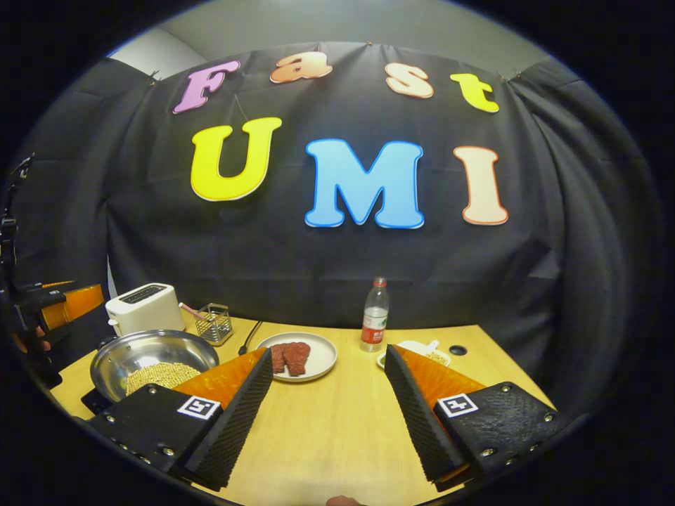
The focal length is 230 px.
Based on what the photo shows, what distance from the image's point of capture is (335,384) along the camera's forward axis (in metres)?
0.409

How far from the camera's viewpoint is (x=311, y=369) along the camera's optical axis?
0.451 metres

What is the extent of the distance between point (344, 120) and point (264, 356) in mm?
743

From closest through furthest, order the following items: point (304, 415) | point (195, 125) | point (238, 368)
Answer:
point (238, 368), point (304, 415), point (195, 125)

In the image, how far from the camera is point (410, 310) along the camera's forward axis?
0.651 meters

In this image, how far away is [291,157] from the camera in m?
0.628

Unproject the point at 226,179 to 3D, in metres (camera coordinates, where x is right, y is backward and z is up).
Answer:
(-0.343, -0.611, 0.264)

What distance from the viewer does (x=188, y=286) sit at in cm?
65.4

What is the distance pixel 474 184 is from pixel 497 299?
1.412 feet

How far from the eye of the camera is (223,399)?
71 mm

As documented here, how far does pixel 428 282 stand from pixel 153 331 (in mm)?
745

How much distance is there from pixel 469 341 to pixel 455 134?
747mm

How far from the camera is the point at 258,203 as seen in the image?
25.24 inches

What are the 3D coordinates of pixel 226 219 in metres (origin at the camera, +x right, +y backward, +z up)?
(-0.347, -0.643, 0.122)

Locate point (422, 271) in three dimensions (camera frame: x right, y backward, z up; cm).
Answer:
(25.5, -63.5, -6.2)

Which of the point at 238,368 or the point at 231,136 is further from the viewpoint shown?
the point at 231,136

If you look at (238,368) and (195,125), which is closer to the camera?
(238,368)

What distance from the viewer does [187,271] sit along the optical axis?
0.647m

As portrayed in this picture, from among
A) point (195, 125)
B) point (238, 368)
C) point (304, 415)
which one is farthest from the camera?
point (195, 125)

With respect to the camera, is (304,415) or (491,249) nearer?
(304,415)

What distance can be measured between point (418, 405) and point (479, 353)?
1.937 ft

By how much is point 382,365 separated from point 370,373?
0.043m

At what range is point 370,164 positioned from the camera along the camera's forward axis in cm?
62.0
